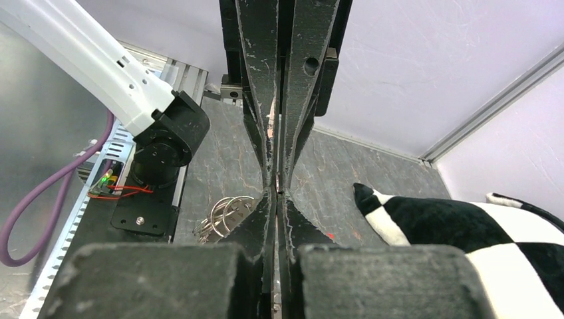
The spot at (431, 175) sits 32.1in from the camera.
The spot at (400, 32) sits 24.0in from the camera.
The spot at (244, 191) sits 20.0in from the camera.
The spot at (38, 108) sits 17.0in from the camera.
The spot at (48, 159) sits 15.4in from the camera.
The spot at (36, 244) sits 12.9in from the camera.
